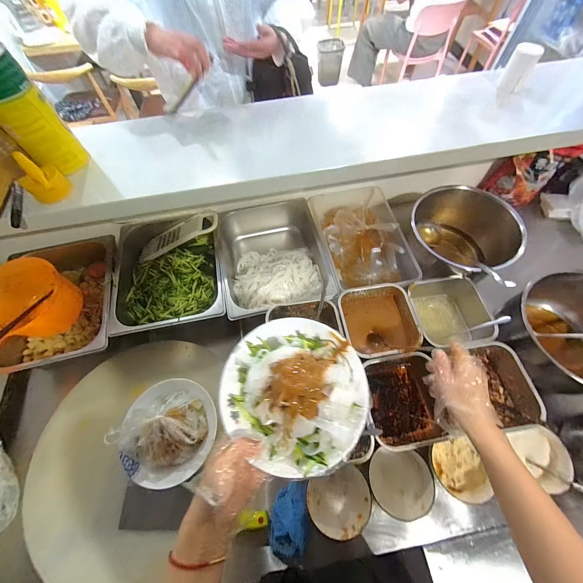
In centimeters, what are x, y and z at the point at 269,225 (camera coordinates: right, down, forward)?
(-6.7, -19.9, 78.8)

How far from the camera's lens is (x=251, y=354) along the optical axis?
36.8 cm

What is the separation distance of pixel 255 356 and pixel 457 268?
52.1 centimetres

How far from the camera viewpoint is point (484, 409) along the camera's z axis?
363 millimetres

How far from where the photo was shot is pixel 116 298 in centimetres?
62.4

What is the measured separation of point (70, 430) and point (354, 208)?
2.903 ft

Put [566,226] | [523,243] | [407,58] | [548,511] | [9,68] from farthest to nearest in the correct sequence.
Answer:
[407,58]
[566,226]
[523,243]
[9,68]
[548,511]

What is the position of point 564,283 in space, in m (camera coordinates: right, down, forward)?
(0.615, -0.017, 0.586)

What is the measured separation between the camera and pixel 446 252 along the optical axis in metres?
0.742

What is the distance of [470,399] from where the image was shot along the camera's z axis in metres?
0.366

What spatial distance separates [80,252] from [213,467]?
2.463ft

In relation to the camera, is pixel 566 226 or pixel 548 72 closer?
pixel 566 226

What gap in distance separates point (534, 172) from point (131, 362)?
1179 mm

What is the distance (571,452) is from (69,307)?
112.5 cm

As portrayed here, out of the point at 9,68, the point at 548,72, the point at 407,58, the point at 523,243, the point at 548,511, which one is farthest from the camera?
the point at 407,58

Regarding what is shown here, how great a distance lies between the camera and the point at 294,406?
0.974 feet

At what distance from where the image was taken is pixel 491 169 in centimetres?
79.2

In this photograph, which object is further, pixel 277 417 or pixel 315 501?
pixel 315 501

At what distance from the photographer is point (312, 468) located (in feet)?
0.988

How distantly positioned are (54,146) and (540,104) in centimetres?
227.8

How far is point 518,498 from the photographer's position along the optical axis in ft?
1.021

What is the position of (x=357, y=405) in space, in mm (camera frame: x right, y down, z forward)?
(82, 142, 323)

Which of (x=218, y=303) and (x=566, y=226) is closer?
(x=218, y=303)
